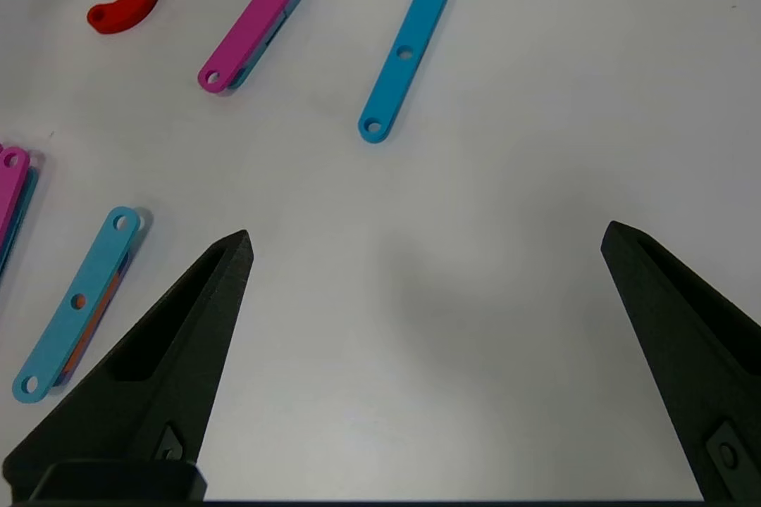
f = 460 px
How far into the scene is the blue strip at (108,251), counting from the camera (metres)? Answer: about 0.260 metres
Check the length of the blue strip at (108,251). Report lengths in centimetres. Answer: about 11.8 centimetres
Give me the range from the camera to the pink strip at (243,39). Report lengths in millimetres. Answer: about 279 millimetres
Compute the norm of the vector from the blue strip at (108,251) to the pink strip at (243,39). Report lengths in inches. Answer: about 5.9 inches
